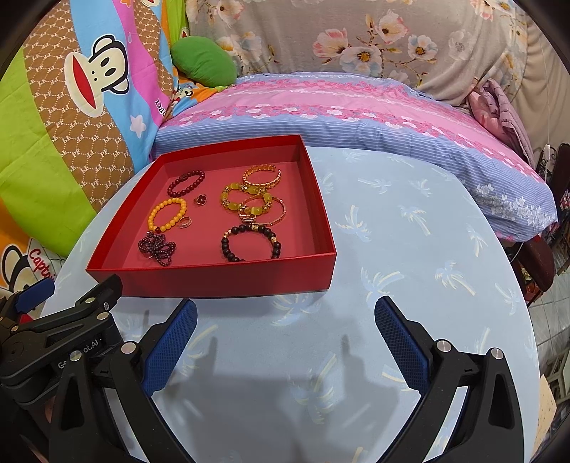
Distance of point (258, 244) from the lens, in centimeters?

Around 22.8 centimeters.

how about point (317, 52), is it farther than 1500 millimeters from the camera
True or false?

false

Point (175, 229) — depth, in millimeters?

That's 252 millimeters.

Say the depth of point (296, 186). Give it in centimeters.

Point (296, 186) sits about 29.7 centimeters away.

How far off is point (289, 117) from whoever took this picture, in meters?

Roughly 0.419 meters.

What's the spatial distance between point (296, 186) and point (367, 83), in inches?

Roughly 34.8 inches.

